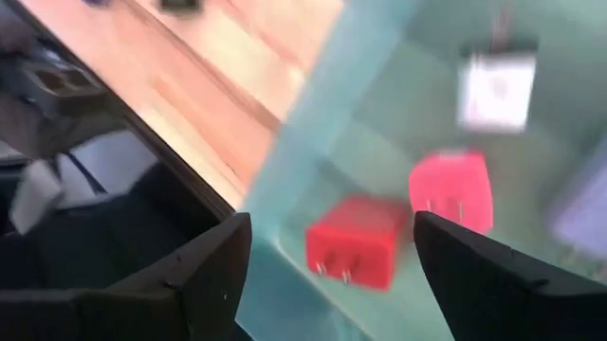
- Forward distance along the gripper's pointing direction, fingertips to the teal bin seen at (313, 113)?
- 11.6 cm
